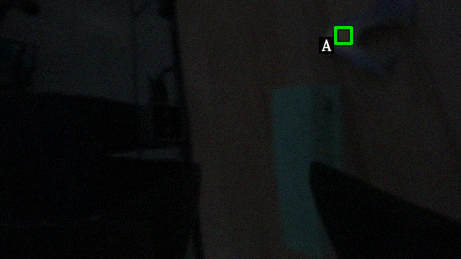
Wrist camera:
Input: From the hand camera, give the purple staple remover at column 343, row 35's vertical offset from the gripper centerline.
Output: Up by 6.1 centimetres.
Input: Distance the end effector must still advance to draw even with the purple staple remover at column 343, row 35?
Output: 8.0 centimetres.
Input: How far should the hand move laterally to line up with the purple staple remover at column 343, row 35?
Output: Right by 6.8 centimetres.
